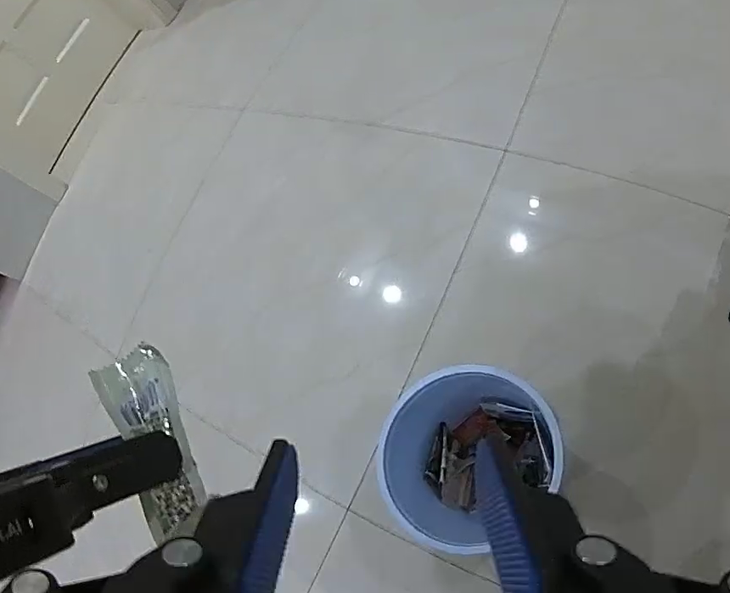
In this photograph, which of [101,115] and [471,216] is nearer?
[471,216]

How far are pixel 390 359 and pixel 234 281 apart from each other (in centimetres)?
44.7

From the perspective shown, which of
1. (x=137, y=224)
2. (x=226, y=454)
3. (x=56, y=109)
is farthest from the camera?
(x=56, y=109)

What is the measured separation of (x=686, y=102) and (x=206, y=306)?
3.928 feet

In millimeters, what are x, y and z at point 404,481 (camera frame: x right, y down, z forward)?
(55, 262, 708)

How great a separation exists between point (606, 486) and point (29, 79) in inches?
91.51

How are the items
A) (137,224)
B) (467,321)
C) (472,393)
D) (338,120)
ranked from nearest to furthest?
1. (472,393)
2. (467,321)
3. (338,120)
4. (137,224)

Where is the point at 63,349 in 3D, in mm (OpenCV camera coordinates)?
(-941, 156, 1428)

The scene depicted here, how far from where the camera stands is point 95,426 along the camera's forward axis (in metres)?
1.262

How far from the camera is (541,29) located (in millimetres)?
1122

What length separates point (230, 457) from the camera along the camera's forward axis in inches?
41.72

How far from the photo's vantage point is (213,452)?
108.2cm

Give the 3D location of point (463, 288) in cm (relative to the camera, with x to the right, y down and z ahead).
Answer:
(18.6, -1.5, 98.1)

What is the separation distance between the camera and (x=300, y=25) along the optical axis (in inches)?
58.50

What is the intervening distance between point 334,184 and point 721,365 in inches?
35.39

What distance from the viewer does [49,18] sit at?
5.353ft

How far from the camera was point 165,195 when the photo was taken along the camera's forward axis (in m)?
1.443

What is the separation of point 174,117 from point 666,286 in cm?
150.1

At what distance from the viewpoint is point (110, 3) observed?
181.1 centimetres

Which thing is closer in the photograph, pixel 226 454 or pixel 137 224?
pixel 226 454

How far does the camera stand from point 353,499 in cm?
92.7

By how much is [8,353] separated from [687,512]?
2.046 m

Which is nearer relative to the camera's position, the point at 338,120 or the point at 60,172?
the point at 338,120
